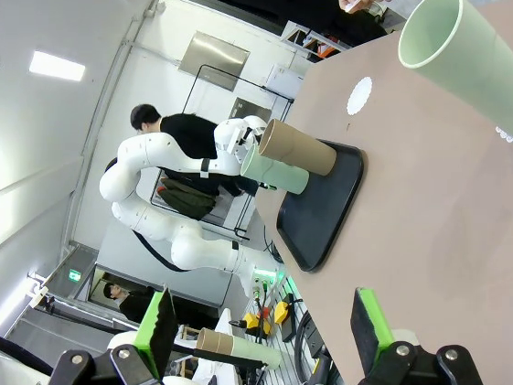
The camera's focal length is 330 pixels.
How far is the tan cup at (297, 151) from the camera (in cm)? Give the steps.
Real size: about 6.9 cm
Endpoints: (293, 165), (303, 134)
Size in pixels = sqrt((303 - 293)^2 + (165 - 134)^2) = 33 px
Depth = focal length * real size / size in pixels = 330 * 6.9 / 33 = 69.0 cm
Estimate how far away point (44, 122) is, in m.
2.603
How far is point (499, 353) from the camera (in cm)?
21.6
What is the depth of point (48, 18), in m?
1.951
